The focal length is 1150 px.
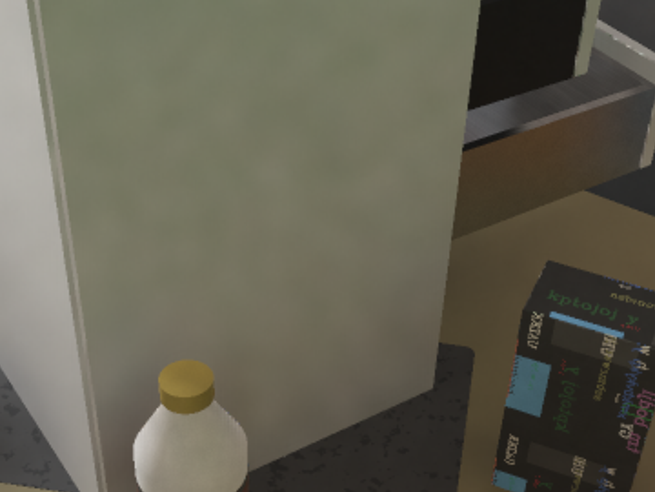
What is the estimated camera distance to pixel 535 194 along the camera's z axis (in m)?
0.870

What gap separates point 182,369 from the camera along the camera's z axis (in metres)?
0.643

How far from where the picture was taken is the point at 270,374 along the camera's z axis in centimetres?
77.5

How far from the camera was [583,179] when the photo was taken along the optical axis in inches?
35.20

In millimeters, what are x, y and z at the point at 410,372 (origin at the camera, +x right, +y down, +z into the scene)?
(63, 96, 864)

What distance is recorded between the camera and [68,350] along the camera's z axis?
27.46 inches

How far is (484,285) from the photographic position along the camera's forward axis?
999 mm

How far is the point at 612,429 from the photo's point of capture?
738mm

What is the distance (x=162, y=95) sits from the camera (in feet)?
1.996

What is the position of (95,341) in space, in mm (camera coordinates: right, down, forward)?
(-134, 56, 673)

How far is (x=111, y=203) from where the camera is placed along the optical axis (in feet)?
2.057

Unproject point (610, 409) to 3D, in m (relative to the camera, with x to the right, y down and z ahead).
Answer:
(0.183, 0.105, 0.730)
